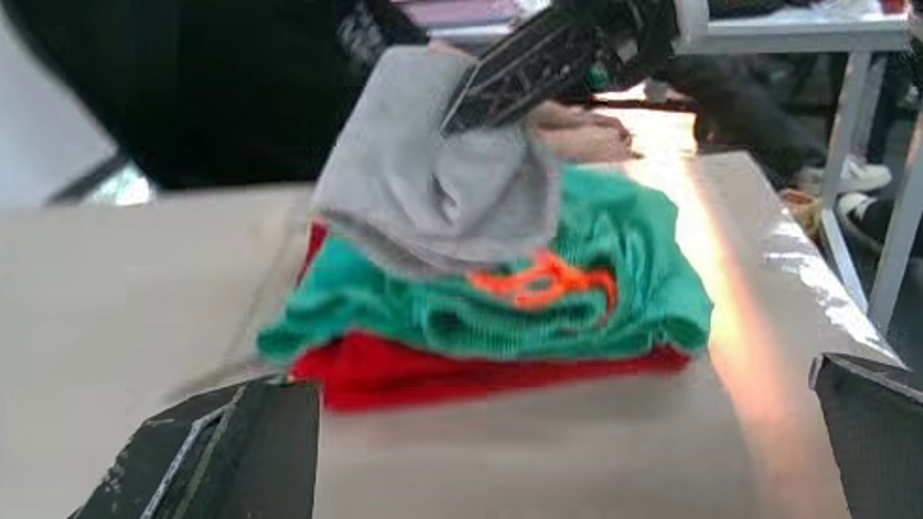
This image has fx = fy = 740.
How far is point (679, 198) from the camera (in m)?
0.60
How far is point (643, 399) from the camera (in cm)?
39.2
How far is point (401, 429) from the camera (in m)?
0.39
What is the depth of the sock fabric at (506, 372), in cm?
41.3
